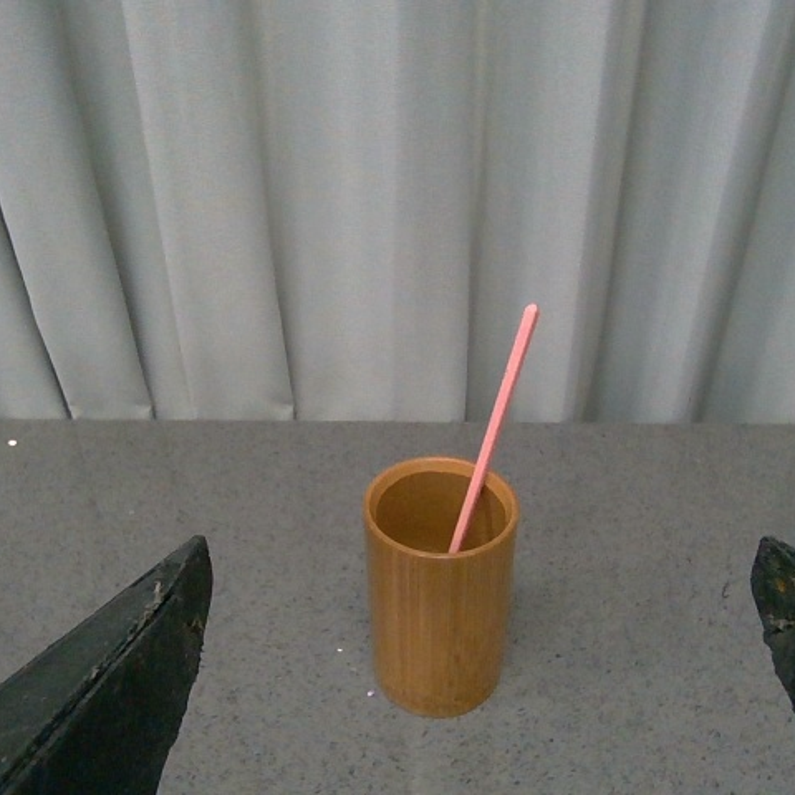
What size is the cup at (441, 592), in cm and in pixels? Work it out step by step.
Physical size: about 14.8 cm
Endpoints: (441, 457), (441, 716)
Size in the image = 716 - 457 = 259 px
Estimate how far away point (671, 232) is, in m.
0.595
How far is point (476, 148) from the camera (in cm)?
55.9
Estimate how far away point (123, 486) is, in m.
0.569
